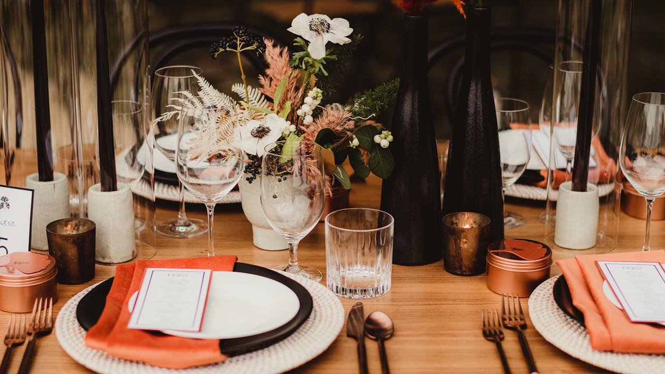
> What is the maximum extent of the tall black vase at (415, 157)? A rough figure will do.
0.3 metres
> How far is the white plate at (242, 306) away from the orange cloth napkin at (617, 320)? A rough figure will do.
0.4 metres
> What is the length of the white plate at (242, 306) at its widest or tallest, whichever is longer? A rough figure will do.
0.2 metres
> Taking depth into account, what's the distance between the smoked glass cylinder at (119, 61) and the black dinner plate at (226, 345)? A rough figure will do.
0.4 metres
> Estimate depth: the black dinner plate at (226, 345). A rough figure will do.
1.3 metres
> Range to the white plate at (242, 306)? A rough figure will do.
1.4 metres
> Next: the smoked glass cylinder at (119, 61) or the orange cloth napkin at (617, 320), which is closer to the camera?
The orange cloth napkin
